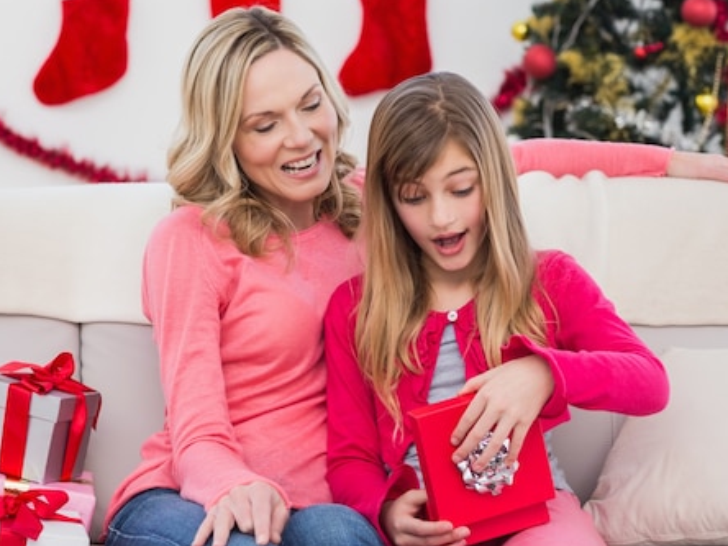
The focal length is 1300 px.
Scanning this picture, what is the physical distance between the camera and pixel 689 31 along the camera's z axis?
3.18 metres

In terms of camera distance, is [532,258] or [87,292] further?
[87,292]

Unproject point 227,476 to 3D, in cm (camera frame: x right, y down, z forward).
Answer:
(-18, 27, 170)

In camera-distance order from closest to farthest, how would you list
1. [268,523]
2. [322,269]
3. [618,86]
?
[268,523]
[322,269]
[618,86]

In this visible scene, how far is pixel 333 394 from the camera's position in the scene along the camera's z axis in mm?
1908

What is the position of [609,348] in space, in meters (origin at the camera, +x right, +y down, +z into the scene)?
(0.34, 0.10, 1.81)

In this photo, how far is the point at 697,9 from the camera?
312cm

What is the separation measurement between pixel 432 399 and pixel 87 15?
2072 millimetres

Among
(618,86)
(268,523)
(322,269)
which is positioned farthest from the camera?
(618,86)

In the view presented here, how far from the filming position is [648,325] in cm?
227

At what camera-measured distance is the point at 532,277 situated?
6.16 ft

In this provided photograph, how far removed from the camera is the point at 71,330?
2290mm

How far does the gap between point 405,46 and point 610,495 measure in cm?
192

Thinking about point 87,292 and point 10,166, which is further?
point 10,166

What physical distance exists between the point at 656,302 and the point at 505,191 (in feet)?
1.79

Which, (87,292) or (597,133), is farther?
(597,133)

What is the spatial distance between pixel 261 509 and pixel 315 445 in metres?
0.29

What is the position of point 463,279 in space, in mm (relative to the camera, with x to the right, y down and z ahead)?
(147, 10, 1938)

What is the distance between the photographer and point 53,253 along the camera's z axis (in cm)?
233

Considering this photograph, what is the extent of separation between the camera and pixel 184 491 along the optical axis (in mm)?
1783

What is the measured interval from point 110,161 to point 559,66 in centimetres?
126

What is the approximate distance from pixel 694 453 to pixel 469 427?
0.48 meters

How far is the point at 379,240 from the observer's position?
1899mm
